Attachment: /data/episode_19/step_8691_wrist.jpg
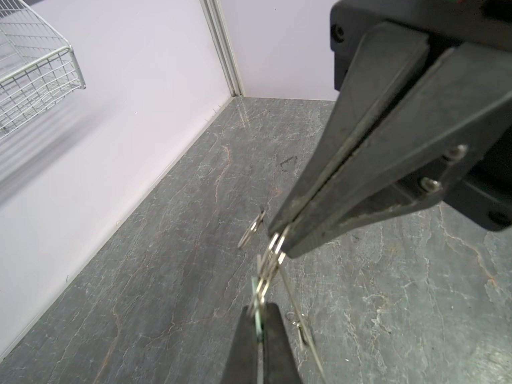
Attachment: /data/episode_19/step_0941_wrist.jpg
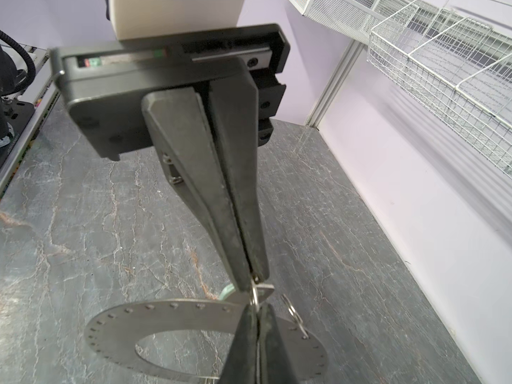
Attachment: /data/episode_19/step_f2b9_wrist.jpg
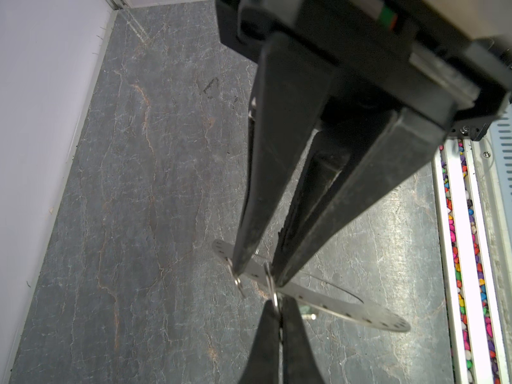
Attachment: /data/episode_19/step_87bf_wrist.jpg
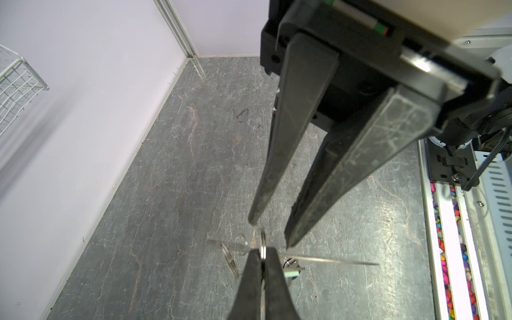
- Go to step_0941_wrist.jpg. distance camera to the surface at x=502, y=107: 419 millimeters
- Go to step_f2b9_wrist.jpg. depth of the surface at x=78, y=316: 416 millimeters
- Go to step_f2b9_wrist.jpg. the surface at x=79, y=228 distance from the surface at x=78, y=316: 150 millimeters
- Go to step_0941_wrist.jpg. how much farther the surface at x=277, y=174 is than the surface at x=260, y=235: 475 millimeters
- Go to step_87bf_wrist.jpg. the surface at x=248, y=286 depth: 69 millimeters
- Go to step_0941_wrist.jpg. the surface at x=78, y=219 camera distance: 336 millimeters
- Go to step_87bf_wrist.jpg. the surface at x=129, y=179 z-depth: 501 millimeters
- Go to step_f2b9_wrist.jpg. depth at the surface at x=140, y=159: 466 millimeters
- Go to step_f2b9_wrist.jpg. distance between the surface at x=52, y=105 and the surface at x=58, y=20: 180 millimeters
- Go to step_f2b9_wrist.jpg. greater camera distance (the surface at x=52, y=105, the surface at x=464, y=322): the surface at x=52, y=105
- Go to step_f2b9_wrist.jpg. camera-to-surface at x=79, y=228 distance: 460 millimeters
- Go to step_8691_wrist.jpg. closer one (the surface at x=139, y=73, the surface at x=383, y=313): the surface at x=383, y=313
